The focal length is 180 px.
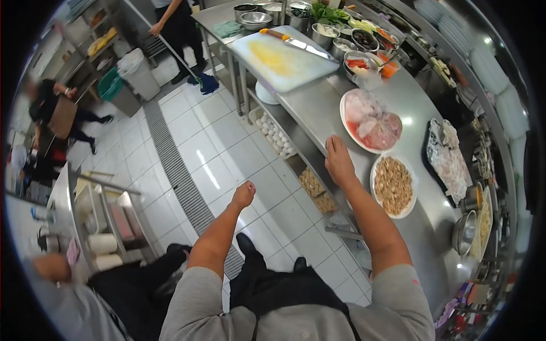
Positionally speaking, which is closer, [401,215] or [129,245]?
[401,215]

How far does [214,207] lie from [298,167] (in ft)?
2.522

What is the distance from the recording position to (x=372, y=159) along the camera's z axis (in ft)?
1.888

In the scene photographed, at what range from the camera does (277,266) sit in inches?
45.36

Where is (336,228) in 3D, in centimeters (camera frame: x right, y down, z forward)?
(46.0, 41.4, 114.3)

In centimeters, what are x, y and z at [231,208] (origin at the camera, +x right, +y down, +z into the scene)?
(-12.6, 11.8, 52.2)

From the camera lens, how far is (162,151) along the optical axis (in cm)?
137.4

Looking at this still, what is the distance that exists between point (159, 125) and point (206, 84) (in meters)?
0.640

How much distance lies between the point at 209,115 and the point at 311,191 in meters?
1.129

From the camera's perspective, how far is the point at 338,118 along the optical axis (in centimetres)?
59.0

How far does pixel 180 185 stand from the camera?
4.321 feet

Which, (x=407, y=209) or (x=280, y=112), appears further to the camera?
(x=280, y=112)

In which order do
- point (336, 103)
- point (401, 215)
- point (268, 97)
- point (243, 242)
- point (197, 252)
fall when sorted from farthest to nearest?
1. point (243, 242)
2. point (268, 97)
3. point (336, 103)
4. point (401, 215)
5. point (197, 252)

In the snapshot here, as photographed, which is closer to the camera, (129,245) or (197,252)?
(197,252)

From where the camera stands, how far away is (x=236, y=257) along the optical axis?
1.201m

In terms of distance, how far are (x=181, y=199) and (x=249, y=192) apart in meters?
0.968

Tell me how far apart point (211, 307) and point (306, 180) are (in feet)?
3.039

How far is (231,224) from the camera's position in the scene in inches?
19.03

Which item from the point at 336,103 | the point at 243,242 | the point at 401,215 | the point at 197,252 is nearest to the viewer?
the point at 197,252

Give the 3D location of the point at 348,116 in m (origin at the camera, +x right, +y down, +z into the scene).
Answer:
(0.262, -0.187, 0.546)

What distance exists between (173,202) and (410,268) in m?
1.517

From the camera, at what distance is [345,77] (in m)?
0.648

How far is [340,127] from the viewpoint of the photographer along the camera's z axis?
0.580 m
